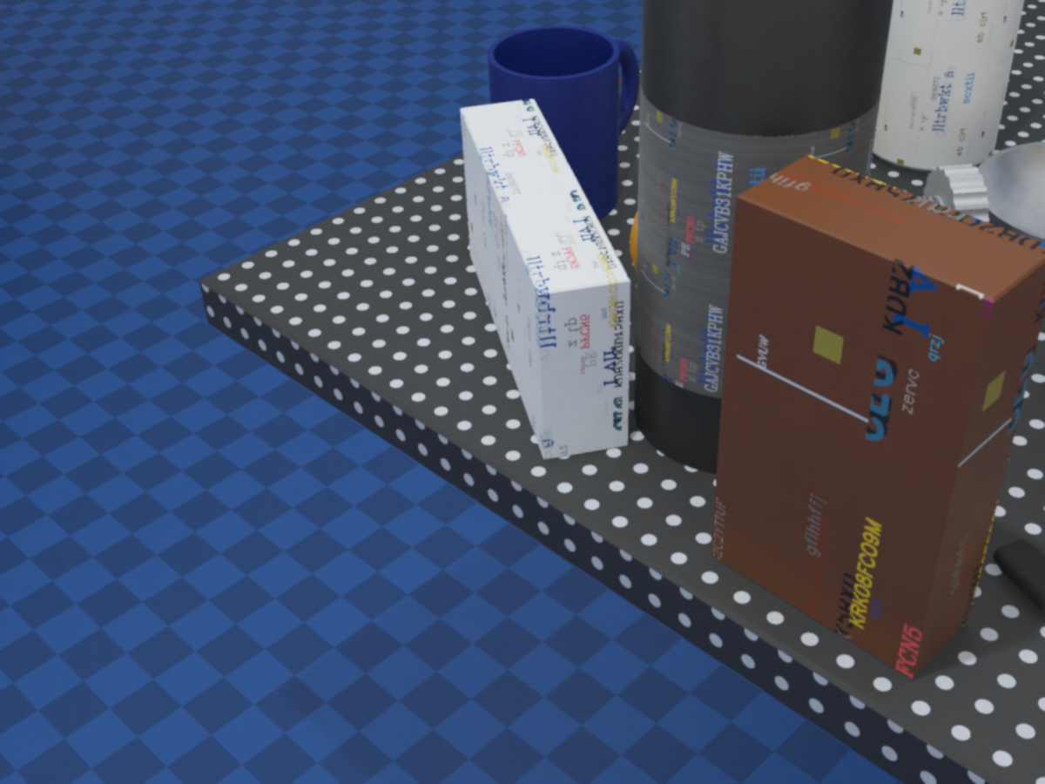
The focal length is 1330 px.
larger camera distance the box at 870,402 or pixel 173,495:
pixel 173,495
sensor-to-pixel 1028,174 distance:
713 mm
camera range to pixel 528,149:
607 mm
depth to pixel 90,37:
2656 mm
pixel 832,398 or pixel 355,517 farther away:
pixel 355,517
measured distance the box at 870,402 to pixel 90,37:
2544 mm
viewer distance to pixel 684,335:
519 mm
